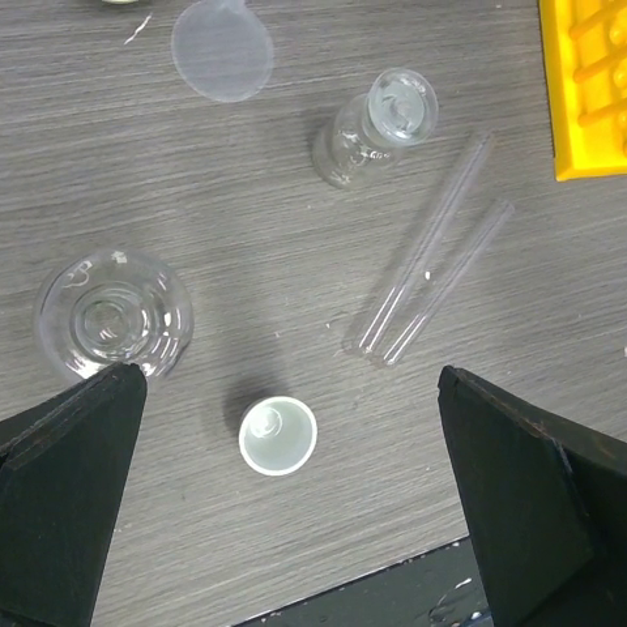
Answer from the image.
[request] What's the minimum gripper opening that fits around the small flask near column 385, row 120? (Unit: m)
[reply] 0.040 m
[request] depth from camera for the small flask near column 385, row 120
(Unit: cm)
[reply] 25.6 cm
